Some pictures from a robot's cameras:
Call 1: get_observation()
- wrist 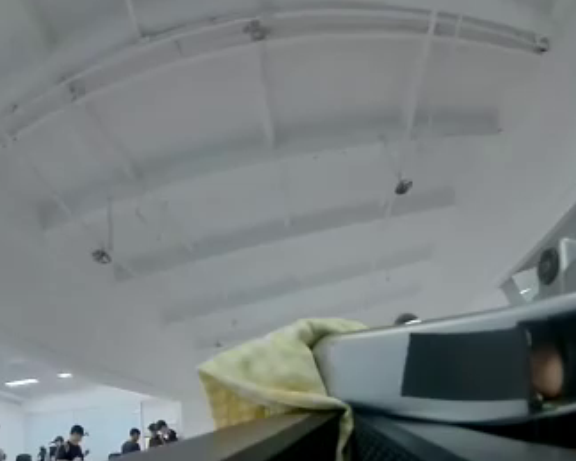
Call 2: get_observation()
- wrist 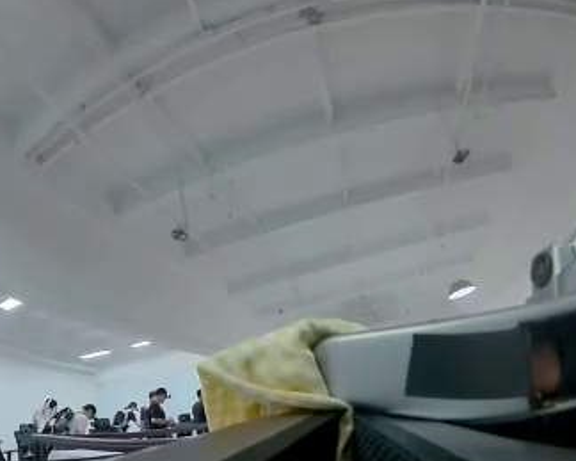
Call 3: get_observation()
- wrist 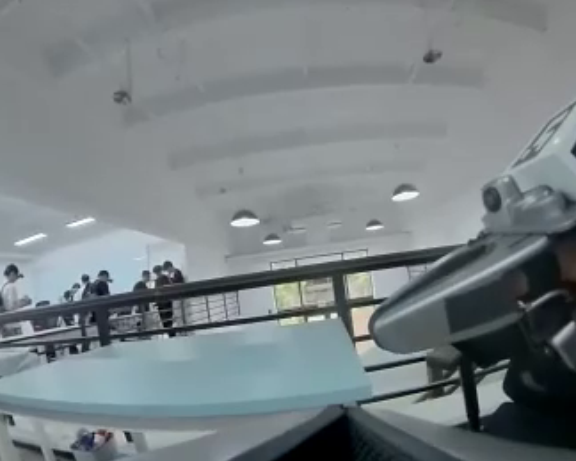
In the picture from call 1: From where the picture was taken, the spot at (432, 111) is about 268 cm away.
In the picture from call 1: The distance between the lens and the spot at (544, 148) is 216 cm.
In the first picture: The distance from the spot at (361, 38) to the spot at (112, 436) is 739 cm.
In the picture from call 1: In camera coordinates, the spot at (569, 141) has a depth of 183 cm.
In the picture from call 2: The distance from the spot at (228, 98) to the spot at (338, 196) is 209 cm.
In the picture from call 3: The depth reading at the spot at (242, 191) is 662 cm.
